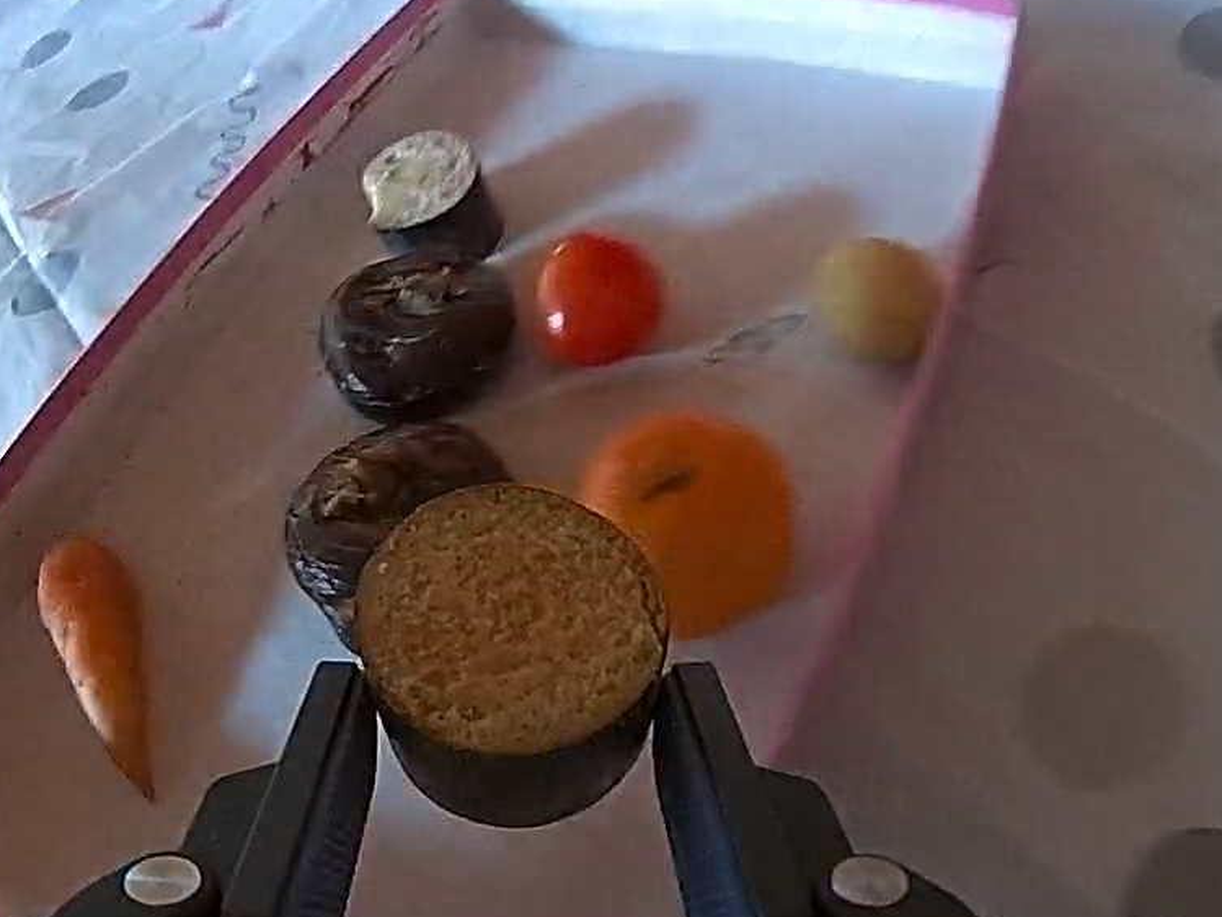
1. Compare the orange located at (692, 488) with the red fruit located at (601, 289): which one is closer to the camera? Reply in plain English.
Depth-wise, of the orange located at (692, 488) and the red fruit located at (601, 289), the nearer is the orange.
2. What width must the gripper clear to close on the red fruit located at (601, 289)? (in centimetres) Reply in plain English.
The red fruit located at (601, 289) is approximately 2.6 cm in width.
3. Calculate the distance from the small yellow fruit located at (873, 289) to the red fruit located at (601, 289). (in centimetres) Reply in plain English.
A string stretched from the small yellow fruit located at (873, 289) to the red fruit located at (601, 289) would measure 5.6 cm.
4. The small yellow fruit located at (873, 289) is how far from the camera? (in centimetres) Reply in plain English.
The camera sees the small yellow fruit located at (873, 289) at a depth of 18.7 cm.
